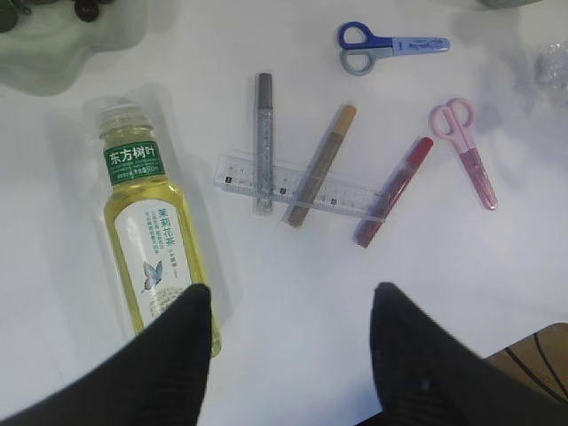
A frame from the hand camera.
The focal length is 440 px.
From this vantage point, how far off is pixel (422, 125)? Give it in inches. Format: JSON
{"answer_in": 17.8}

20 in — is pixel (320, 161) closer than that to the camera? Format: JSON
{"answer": true}

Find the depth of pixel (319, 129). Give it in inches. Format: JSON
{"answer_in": 16.7}

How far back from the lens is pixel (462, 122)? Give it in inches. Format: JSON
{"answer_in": 18.3}

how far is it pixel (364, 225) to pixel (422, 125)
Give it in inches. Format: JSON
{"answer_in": 4.9}

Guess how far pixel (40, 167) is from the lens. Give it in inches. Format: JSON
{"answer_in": 14.1}

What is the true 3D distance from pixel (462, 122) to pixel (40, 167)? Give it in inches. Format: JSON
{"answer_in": 16.0}

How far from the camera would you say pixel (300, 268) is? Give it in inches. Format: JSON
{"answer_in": 16.2}

